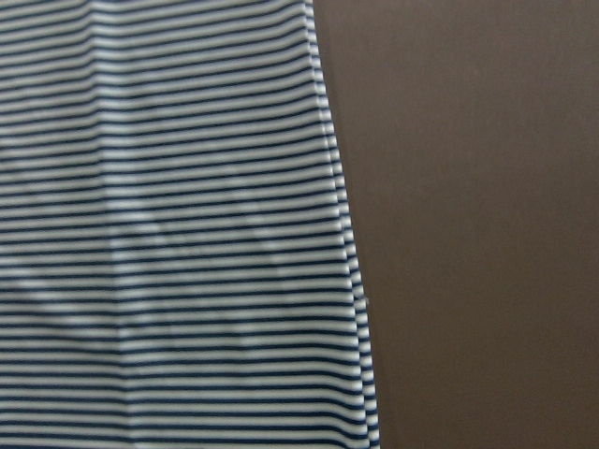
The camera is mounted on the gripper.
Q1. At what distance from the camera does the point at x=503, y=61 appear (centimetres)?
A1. 18.8 centimetres.

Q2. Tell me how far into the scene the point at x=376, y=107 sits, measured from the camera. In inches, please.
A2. 7.7 inches.

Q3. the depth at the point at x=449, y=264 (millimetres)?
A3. 190 millimetres.

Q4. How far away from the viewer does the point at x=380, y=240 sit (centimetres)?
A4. 19.3 centimetres.

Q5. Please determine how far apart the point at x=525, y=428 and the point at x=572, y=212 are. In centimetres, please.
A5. 9.4 centimetres.

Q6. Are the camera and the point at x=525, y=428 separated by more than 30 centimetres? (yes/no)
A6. No.

